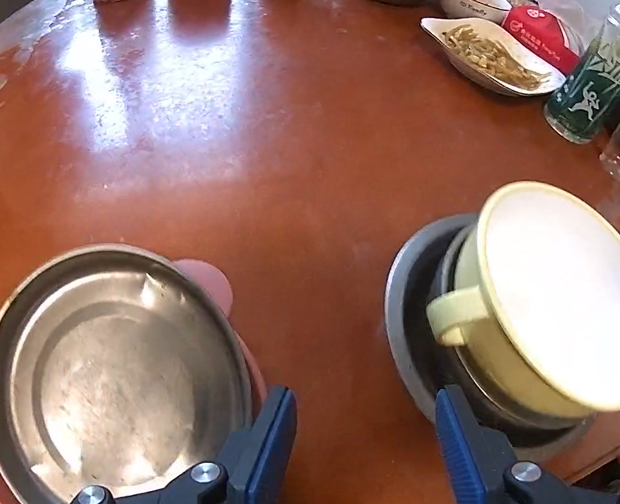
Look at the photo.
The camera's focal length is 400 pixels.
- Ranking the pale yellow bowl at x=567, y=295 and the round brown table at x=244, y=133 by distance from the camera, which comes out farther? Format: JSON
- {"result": "round brown table"}
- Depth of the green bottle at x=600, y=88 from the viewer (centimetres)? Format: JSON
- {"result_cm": 31.0}
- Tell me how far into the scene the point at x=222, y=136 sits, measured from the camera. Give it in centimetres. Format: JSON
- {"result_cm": 29.6}
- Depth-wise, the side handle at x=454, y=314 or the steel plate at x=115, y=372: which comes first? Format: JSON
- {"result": "side handle"}
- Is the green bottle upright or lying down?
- The green bottle is standing upright.
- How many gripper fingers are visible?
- Two gripper fingers are visible.
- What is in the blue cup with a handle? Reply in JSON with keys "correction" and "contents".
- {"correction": "The cup with a handle is pale yellow, not blue.", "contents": "Nothing can be seen in it; only a plain white surface shows."}
